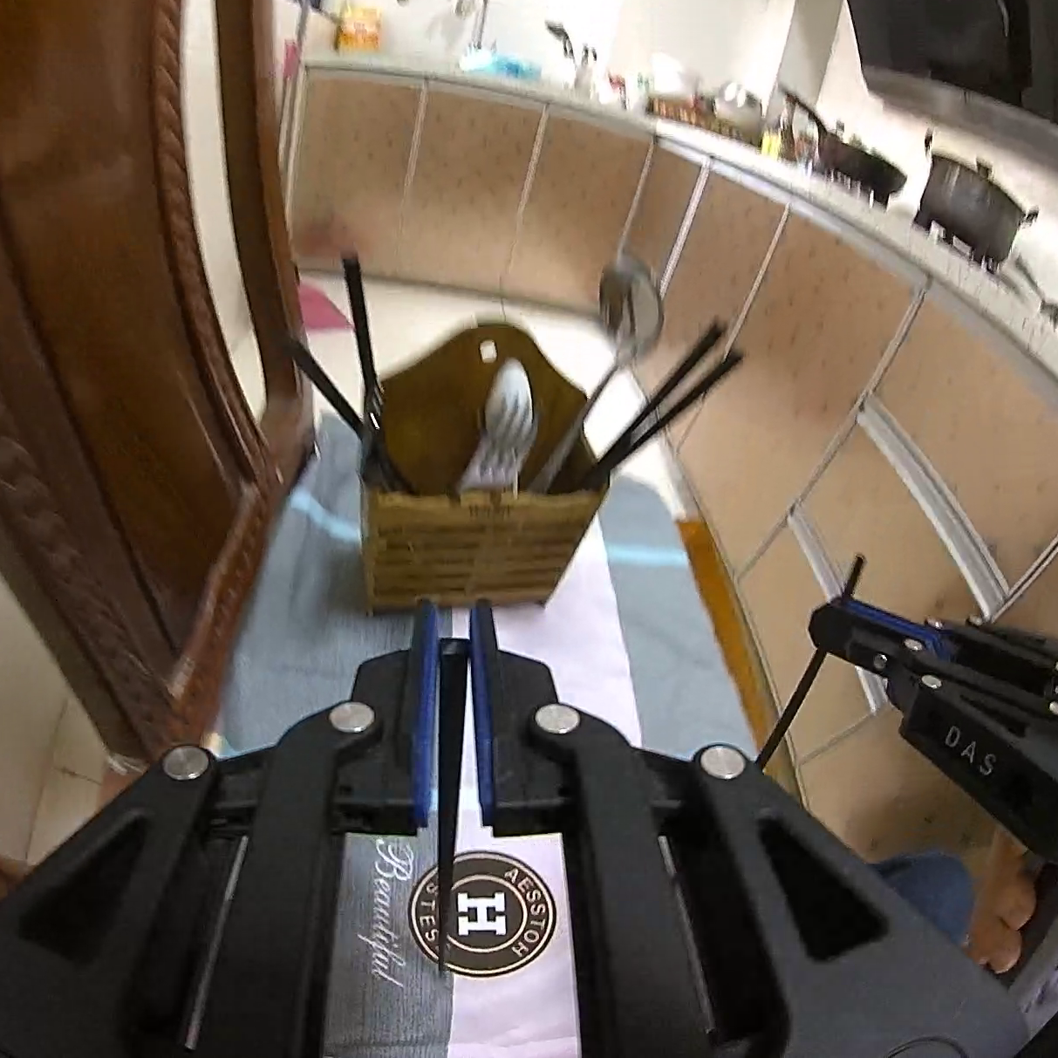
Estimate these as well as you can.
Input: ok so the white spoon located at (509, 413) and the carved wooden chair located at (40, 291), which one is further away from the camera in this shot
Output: Farther: the white spoon
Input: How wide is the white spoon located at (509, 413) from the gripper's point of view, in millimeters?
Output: roughly 32 millimeters
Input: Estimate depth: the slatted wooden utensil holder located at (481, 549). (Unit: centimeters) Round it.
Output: Roughly 34 centimeters.
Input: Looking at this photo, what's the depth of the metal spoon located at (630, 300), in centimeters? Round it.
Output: About 32 centimeters.
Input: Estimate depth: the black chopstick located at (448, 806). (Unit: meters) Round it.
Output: The depth is 0.12 meters.
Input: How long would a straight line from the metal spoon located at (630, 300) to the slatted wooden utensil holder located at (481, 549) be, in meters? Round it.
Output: About 0.19 meters apart.
